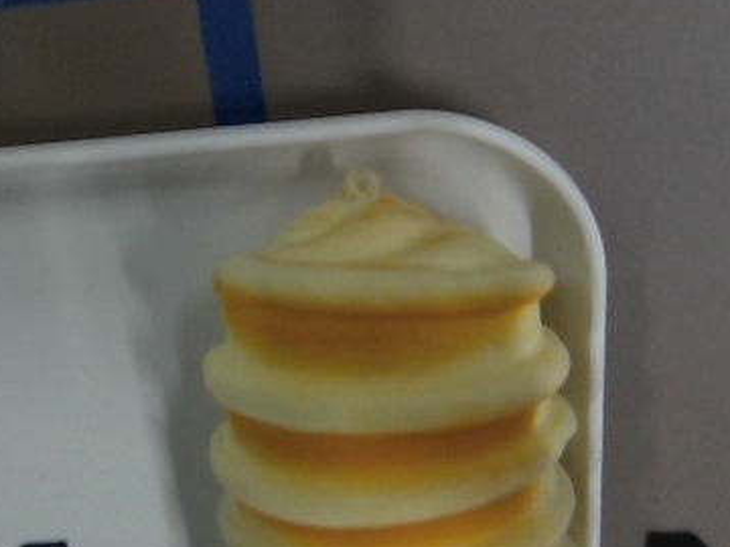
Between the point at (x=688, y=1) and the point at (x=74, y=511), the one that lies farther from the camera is the point at (x=74, y=511).
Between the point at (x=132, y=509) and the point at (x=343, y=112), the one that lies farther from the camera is the point at (x=132, y=509).
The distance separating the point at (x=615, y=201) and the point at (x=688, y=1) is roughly 3.8 centimeters.
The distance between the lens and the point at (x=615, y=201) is 18.2 centimeters.
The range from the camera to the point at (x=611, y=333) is 19.3 centimeters.
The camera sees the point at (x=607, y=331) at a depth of 19.3 centimeters.
